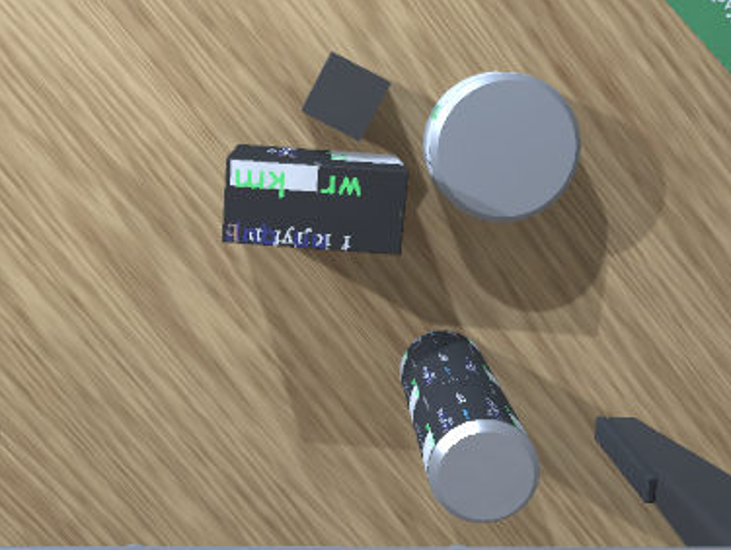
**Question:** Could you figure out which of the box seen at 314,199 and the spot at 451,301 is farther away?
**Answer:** The spot at 451,301

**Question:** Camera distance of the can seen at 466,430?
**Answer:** 15.3 in

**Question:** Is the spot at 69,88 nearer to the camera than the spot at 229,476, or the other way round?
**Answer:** The spot at 69,88

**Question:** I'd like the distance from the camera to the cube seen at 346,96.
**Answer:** 17.2 in

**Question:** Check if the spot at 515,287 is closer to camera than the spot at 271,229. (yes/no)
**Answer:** No

